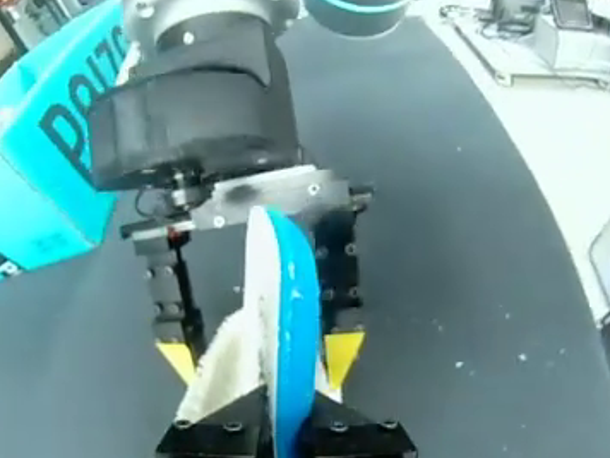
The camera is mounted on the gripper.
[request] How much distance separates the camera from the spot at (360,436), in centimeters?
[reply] around 7.9 cm
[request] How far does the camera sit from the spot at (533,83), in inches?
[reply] around 57.7 in
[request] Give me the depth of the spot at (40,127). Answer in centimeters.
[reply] around 25.8 cm
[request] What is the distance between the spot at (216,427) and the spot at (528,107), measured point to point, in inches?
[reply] around 69.8 in
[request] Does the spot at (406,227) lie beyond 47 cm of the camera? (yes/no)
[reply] no
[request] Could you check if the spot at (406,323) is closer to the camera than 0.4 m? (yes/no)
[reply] yes
